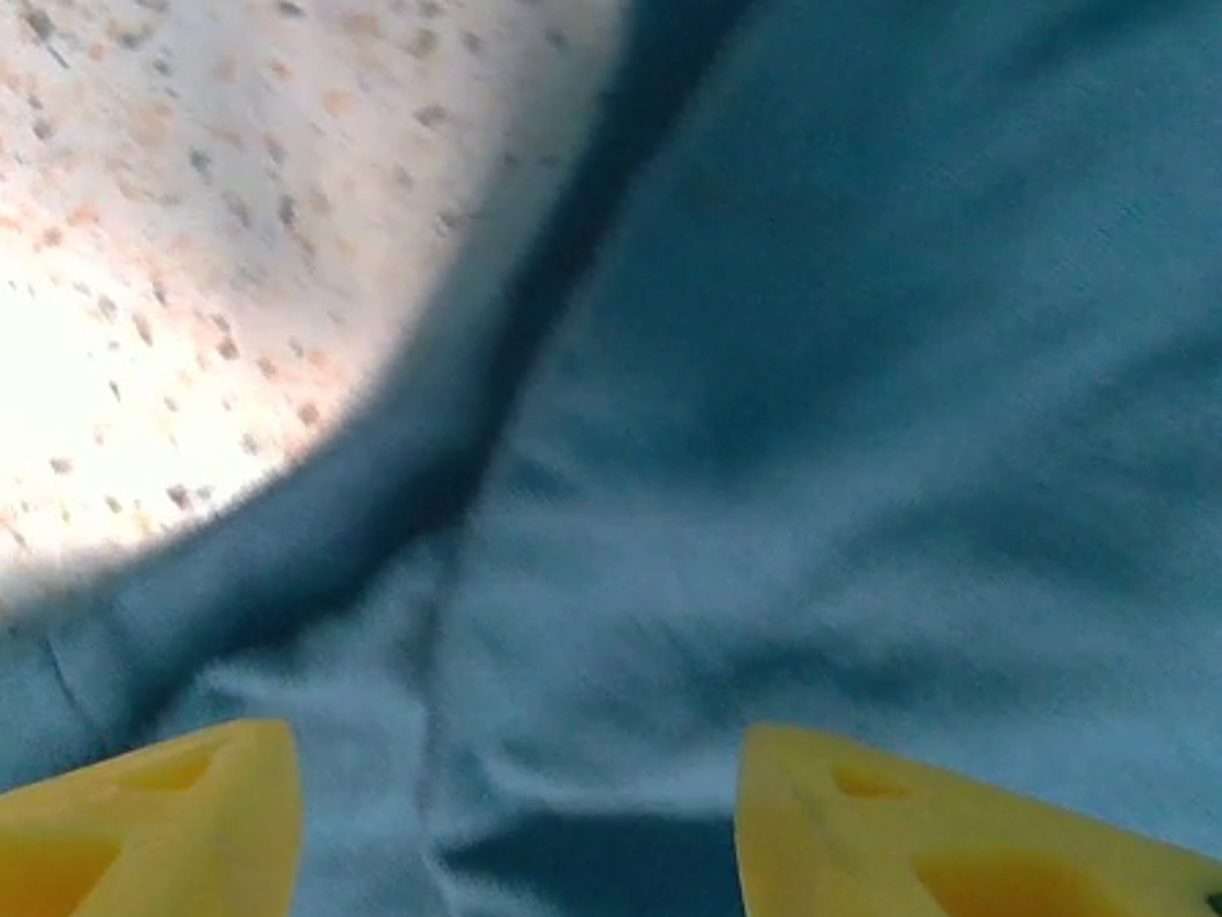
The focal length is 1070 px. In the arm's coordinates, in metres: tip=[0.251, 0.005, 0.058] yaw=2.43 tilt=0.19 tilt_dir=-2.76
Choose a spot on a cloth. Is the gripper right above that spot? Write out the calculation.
Cloth: pixel (939, 334)
Where the gripper would land: (490, 566)
Gap right in the image ≈ 0.052 m
Gap up in the image ≈ 0.029 m
Image right, in the arm's axes = (cos(yaw), sin(yaw)) = (cos(2.43), sin(2.43)) = (-0.757, 0.653)
Image up, in the arm's axes = (-sin(yaw), cos(yaw)) = (-0.653, -0.757)
Move = gap right * image right + gap up * image up = 0.052 * (-0.757, 0.653) + 0.029 * (-0.653, -0.757) = (-0.058, 0.012) m
Target = tip + move = (0.251, 0.005) + (-0.058, 0.012) = (0.193, 0.017) m
Distance to move = sqrt((-0.058)^2 + 0.012^2) = 0.059 m
Lined up (within 0.02 m)? 0.059 >= 0.02, so no
